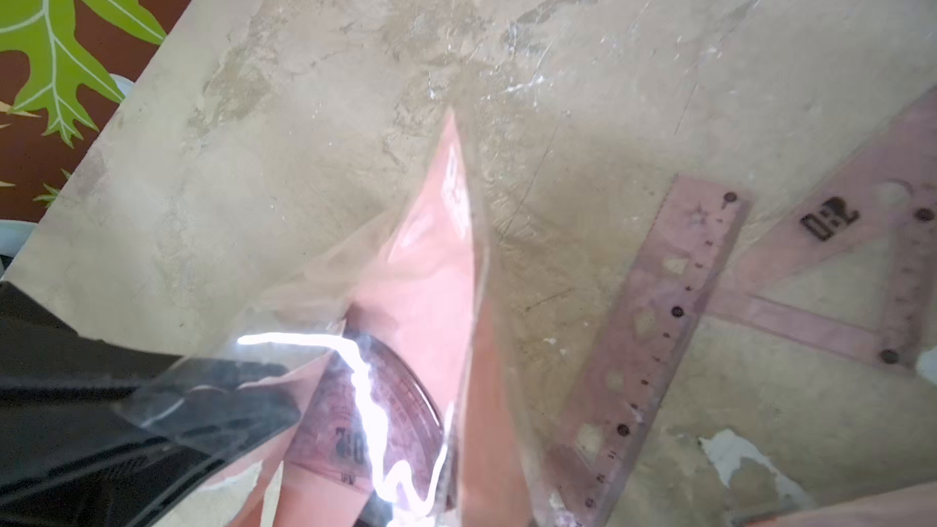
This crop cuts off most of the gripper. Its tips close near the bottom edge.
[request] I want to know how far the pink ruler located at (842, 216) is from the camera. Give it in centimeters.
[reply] It's roughly 13 cm from the lens.
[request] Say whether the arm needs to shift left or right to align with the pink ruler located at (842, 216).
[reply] Confirmed: right.
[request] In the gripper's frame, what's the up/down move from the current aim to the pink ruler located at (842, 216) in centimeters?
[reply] Offset is 6 cm up.
